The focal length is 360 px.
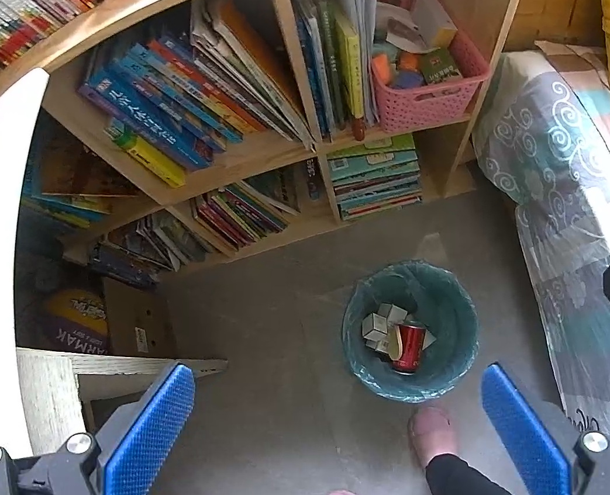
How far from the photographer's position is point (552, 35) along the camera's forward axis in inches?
20.82

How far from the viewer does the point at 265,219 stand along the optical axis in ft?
2.895

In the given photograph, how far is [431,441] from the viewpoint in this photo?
0.716m

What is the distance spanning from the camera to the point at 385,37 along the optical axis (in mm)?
515

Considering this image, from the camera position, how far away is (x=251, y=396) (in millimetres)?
856

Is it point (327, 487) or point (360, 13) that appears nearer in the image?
point (360, 13)

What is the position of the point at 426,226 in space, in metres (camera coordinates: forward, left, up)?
(0.923, -0.320, 0.059)

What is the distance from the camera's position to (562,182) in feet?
1.646

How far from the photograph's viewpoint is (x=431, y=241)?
0.909 metres

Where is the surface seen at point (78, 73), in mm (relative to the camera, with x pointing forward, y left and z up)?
(382, 315, 242)

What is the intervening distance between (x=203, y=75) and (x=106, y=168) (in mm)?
276

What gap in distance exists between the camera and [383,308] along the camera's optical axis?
788mm

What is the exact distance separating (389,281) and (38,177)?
2.168ft

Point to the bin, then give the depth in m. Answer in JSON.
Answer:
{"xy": [410, 336], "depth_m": 0.733}

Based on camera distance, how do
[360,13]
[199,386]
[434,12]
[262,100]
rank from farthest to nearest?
1. [199,386]
2. [434,12]
3. [262,100]
4. [360,13]

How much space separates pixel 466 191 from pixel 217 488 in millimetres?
1068

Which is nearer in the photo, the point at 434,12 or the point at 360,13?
the point at 360,13

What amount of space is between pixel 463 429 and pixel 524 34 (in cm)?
91.5
